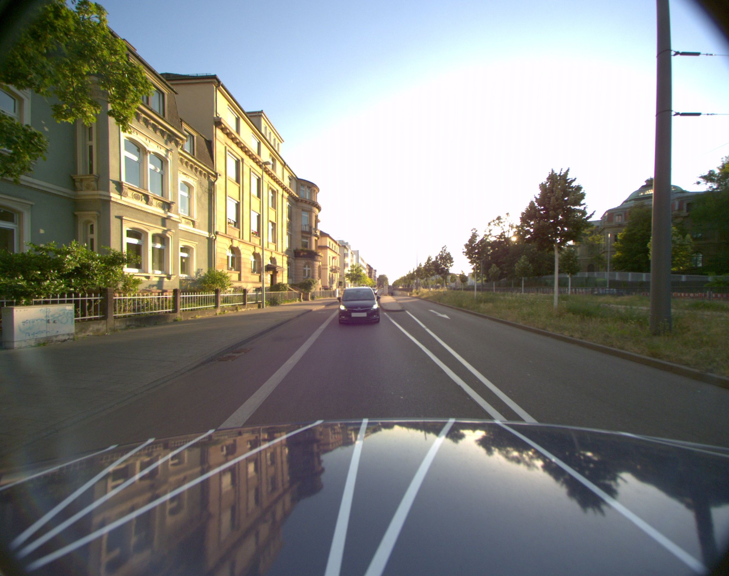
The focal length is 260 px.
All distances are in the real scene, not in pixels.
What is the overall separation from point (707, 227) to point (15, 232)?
78660 millimetres

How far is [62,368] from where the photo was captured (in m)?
5.26

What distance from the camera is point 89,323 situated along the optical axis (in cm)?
815

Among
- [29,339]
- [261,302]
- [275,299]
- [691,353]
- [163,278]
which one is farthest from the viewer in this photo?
[275,299]

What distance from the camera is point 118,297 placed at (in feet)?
31.0

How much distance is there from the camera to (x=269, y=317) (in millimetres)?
13669

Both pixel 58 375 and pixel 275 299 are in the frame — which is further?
pixel 275 299

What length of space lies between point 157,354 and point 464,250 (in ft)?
65.8

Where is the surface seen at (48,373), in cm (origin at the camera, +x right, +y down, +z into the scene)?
(-616, 160, 497)

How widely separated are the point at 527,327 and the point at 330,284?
48400 mm

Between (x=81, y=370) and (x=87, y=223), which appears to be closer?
(x=81, y=370)

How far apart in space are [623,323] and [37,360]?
16.0 metres

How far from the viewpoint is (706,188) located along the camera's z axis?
4581cm

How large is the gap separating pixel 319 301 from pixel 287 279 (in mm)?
6402

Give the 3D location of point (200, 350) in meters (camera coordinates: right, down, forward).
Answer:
(-4.39, 1.59, 6.81)

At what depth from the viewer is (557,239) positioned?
10.5 meters

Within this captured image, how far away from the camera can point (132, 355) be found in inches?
243

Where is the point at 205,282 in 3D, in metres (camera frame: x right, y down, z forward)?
(-10.34, -0.52, 16.51)

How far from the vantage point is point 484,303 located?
17.9m

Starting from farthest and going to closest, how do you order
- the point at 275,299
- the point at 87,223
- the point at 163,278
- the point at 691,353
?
the point at 275,299 > the point at 163,278 > the point at 87,223 > the point at 691,353

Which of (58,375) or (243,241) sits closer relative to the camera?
(58,375)

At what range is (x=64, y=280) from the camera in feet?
24.8

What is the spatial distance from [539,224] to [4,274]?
16.9 m
